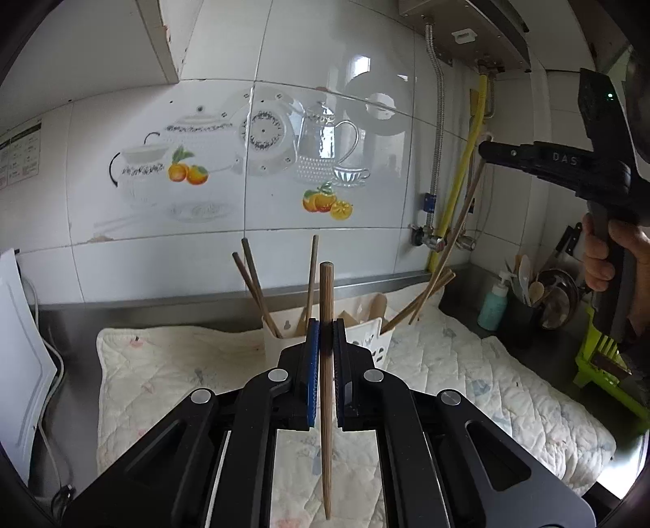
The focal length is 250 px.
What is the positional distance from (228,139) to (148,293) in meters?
0.287

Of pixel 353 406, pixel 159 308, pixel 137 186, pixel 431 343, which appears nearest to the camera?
pixel 353 406

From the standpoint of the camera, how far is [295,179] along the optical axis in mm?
399

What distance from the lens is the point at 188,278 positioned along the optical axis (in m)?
0.375

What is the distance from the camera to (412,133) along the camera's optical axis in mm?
463

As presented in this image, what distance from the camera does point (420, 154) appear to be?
492 mm

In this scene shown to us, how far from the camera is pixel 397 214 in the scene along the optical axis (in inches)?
20.34

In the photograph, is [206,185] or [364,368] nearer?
[364,368]

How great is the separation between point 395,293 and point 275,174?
1.166 ft

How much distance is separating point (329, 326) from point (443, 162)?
0.563 meters

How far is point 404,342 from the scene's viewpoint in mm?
499

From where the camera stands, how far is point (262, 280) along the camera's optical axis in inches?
17.14

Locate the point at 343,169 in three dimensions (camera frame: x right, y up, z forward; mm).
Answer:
(29, 168, 430)

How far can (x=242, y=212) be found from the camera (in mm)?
381

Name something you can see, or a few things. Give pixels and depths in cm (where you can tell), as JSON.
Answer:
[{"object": "green dish rack", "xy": [601, 366]}, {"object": "wooden chopstick", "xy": [326, 427]}, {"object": "soap bottle", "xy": [494, 301], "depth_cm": 54.0}, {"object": "white slotted utensil holder", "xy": [376, 345]}, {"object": "quilted cloth", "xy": [467, 366], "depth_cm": 41.6}, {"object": "pale chopstick", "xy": [459, 228]}]

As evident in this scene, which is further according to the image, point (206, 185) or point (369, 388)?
point (206, 185)

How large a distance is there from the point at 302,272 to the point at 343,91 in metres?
0.348

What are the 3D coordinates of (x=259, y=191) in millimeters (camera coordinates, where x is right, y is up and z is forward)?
(-110, 115, 381)
